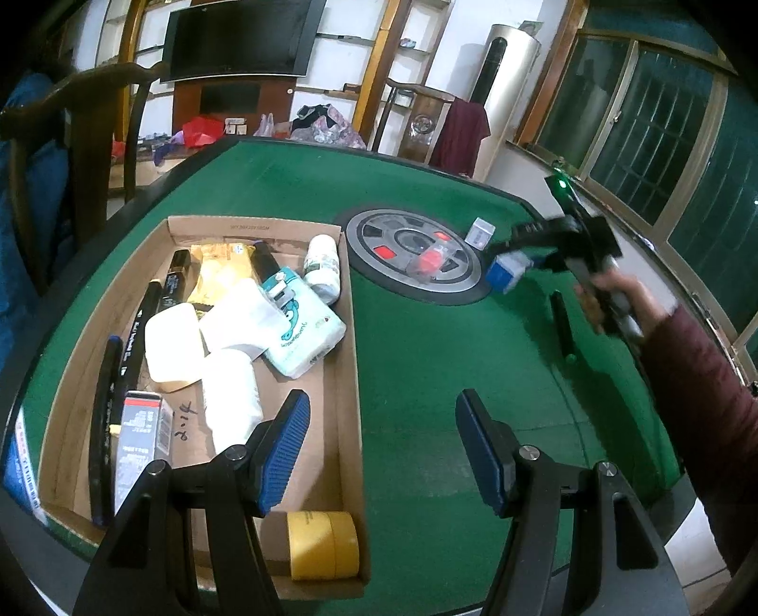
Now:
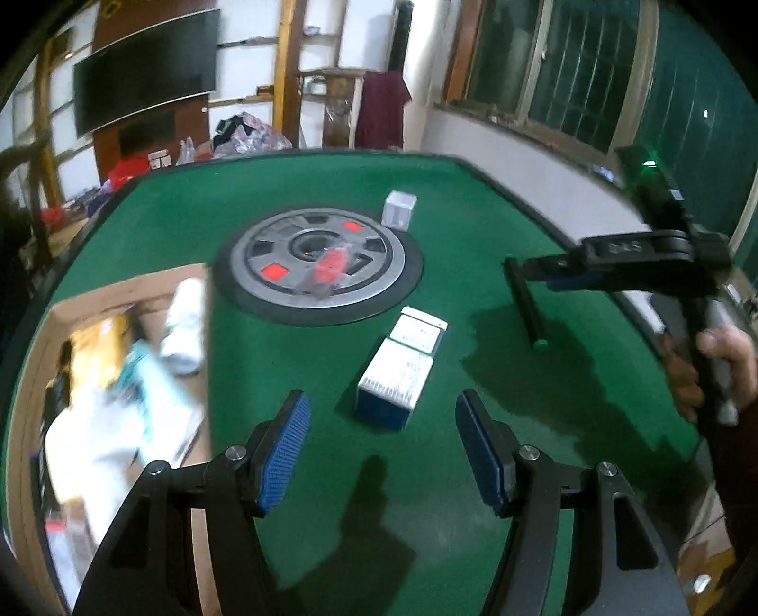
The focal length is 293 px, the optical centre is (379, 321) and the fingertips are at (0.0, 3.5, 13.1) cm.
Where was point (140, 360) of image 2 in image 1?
[292, 280]
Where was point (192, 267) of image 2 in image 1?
[328, 226]
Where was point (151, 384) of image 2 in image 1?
[301, 300]
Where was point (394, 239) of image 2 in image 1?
[473, 254]
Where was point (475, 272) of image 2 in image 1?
[530, 296]
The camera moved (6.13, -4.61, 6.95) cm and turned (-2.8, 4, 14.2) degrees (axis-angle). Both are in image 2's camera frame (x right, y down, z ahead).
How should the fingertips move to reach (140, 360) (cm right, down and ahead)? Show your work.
Match in image 1: (292, 280)
Lens distortion: too large to triangulate
Depth by eye ≈ 13.7 cm
Right of the camera ≈ -15.0 cm
Down from the camera ≈ 2.4 cm
Offset = (right, down, depth) - fingertips = (-15.0, 2.4, 13.7) - (0.0, 3.5, 13.1) = (-15.0, -1.1, 0.6) cm
Is that point where the fingertips would close? no
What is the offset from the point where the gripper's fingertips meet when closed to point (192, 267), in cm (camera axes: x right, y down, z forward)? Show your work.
Match in image 1: (328, 226)
Lens distortion: too large to triangulate
Depth by eye ≈ 19.8 cm
Right of the camera ≈ -15.1 cm
Down from the camera ≈ -4.4 cm
Offset = (right, down, depth) - fingertips = (-15.1, -4.4, 19.8) - (0.0, 3.5, 13.1) = (-15.1, -7.9, 6.7) cm
Is that point where the fingertips would close? no
